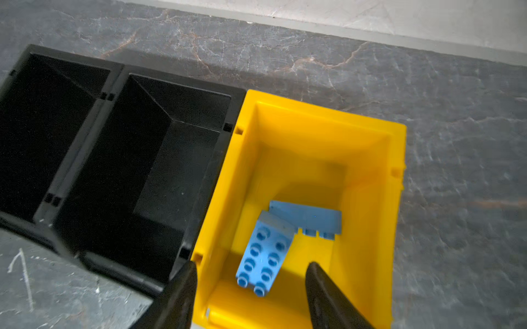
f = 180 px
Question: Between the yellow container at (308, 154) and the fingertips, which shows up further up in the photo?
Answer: The yellow container at (308, 154)

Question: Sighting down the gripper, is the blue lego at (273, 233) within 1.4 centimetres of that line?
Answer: No

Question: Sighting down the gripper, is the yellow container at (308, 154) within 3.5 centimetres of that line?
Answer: No

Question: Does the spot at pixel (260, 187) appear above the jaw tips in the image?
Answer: Yes

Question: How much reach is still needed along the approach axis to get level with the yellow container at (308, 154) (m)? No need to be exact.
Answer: 0.12 metres

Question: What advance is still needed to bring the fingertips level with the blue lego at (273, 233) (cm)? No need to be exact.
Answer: 5 centimetres

